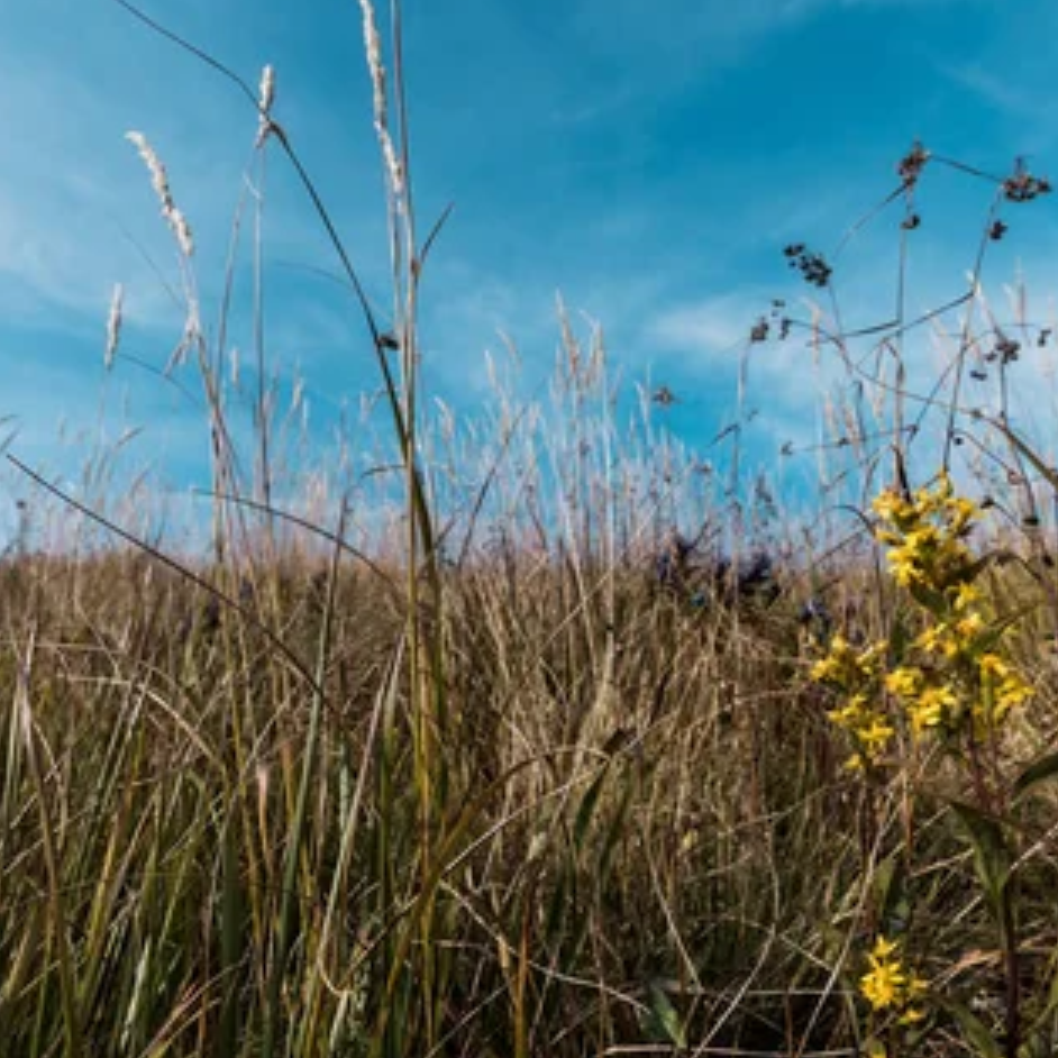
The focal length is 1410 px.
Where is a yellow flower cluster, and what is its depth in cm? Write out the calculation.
Location: (941, 648)
Endpoints: (914, 732), (945, 476)
Span in pixels = sqrt((945 - 914)**2 + (732 - 476)**2) = 258 px
Real span ~ 8.4 cm
Distance from the camera = focal length * real span / span in pixels = 1410 * 8.4 / 258 = 45.9 cm
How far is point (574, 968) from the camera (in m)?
0.648
